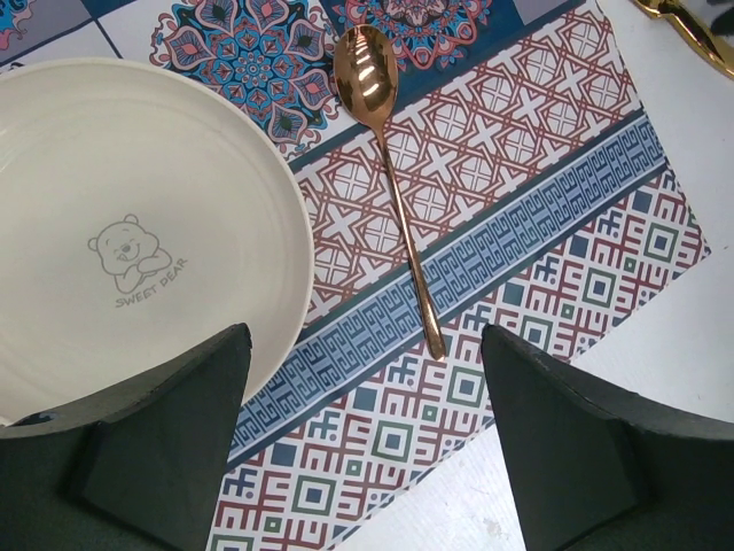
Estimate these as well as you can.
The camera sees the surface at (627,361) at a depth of 34.4 cm.
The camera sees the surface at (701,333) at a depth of 35.8 cm.
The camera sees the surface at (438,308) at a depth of 30.5 cm.
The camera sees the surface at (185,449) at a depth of 9.8 cm.
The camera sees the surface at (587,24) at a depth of 30.9 cm.
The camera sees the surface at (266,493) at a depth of 28.8 cm.
